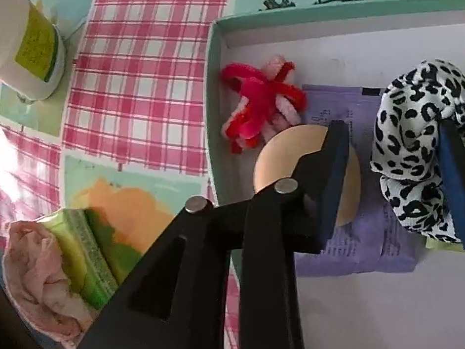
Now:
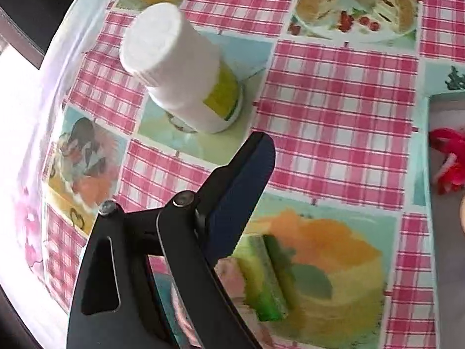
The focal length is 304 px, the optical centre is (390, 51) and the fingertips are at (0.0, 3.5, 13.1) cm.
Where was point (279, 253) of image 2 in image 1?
[102, 231]
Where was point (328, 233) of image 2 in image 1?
[137, 205]
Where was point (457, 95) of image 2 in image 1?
[253, 19]
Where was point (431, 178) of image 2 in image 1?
[216, 131]
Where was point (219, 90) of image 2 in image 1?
[32, 47]
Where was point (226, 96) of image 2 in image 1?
[42, 54]
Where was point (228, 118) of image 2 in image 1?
[48, 79]
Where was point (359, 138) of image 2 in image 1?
[159, 86]
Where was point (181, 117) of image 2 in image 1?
[11, 85]
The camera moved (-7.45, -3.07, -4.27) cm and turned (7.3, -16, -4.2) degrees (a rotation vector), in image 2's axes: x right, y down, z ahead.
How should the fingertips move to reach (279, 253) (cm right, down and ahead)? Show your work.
Match in image 1: (102, 231)
Lens distortion: too large to triangulate
Estimated depth ≈ 16.7 cm
Right of the camera ≈ -7.7 cm
Down from the camera ≈ 14.0 cm
Offset = (right, down, depth) - fingertips = (-7.7, 14.0, 16.7) - (0.0, 3.5, 13.1) = (-7.7, 10.5, 3.6) cm
Would the fingertips close on that exact spot? no
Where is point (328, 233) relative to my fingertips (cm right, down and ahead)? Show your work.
Match in image 1: (137, 205)
Lens distortion: too large to triangulate
Estimated depth ≈ 17.8 cm
Right of the camera ≈ -4.2 cm
Down from the camera ≈ 12.4 cm
Offset = (right, down, depth) - fingertips = (-4.2, 12.4, 17.8) - (0.0, 3.5, 13.1) = (-4.2, 8.9, 4.7) cm
Would the fingertips close on that exact spot? no
